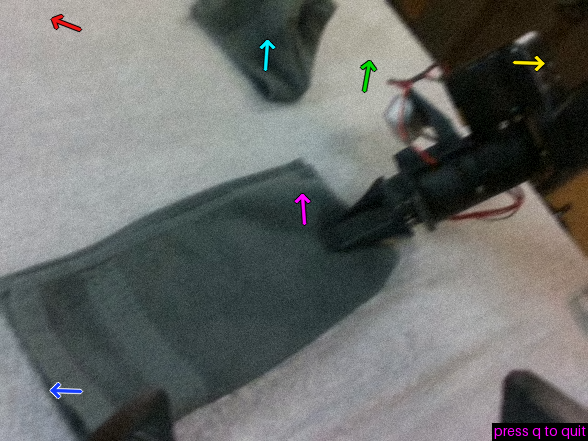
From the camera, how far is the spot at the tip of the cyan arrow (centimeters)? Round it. Approximately 51 cm.
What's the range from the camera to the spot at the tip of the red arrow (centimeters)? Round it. Approximately 44 cm.
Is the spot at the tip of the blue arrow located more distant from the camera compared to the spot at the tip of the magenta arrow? No.
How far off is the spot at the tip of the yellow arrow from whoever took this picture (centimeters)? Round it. Approximately 35 cm.
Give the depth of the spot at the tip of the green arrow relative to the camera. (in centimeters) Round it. Approximately 58 cm.
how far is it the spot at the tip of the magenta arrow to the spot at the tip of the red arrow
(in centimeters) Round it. Approximately 24 cm.
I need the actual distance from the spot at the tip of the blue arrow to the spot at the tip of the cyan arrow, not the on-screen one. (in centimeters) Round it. Approximately 34 cm.
